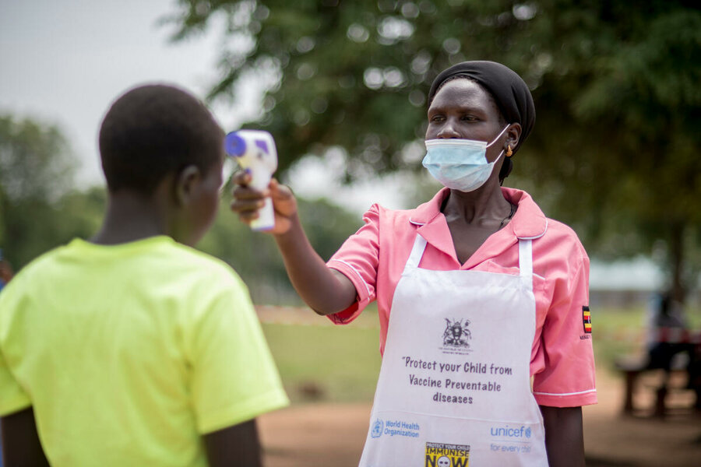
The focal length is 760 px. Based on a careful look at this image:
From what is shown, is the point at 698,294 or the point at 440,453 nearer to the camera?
the point at 440,453

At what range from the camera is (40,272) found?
152 cm

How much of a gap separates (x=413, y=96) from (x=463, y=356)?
484 cm

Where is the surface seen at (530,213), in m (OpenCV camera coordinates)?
(0.54, -0.06, 2.29)

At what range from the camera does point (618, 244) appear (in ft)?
90.4

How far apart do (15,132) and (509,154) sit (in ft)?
126

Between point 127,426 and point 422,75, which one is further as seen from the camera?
point 422,75

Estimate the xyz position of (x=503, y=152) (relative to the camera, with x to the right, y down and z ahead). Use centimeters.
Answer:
(48, -25, 237)

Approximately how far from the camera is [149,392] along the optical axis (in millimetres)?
1414

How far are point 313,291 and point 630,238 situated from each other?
19.3m

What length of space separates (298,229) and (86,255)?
0.51m

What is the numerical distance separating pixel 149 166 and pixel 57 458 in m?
0.60

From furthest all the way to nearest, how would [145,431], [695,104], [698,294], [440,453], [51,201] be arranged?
[698,294] > [51,201] > [695,104] > [440,453] > [145,431]

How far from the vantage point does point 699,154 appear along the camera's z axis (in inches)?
271

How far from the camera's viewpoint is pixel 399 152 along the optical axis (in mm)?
7352

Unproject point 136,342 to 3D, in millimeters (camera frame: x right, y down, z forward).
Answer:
(-394, 202, 1406)

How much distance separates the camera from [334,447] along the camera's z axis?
9328 mm

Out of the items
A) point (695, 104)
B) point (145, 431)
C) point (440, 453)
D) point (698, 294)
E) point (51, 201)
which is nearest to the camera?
point (145, 431)

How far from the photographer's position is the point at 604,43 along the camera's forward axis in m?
5.90

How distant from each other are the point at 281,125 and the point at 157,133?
5.53 metres

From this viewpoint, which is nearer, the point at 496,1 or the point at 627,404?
the point at 496,1

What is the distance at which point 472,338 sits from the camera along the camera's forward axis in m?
2.10

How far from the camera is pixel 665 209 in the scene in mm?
10711
